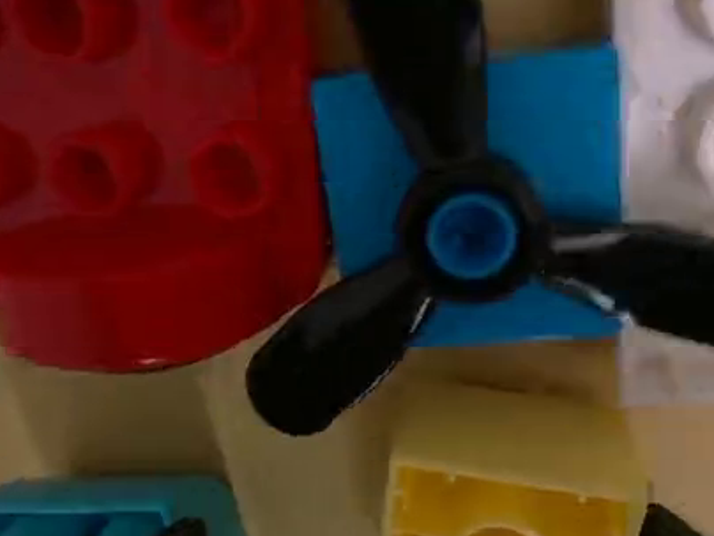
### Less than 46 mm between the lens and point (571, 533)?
No.

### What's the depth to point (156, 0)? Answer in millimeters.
About 72 mm.

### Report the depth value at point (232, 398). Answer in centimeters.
About 11.5 cm.

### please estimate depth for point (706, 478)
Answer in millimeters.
About 103 mm.

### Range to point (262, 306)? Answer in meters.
About 0.080 m.

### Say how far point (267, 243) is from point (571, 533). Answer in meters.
About 0.052 m.

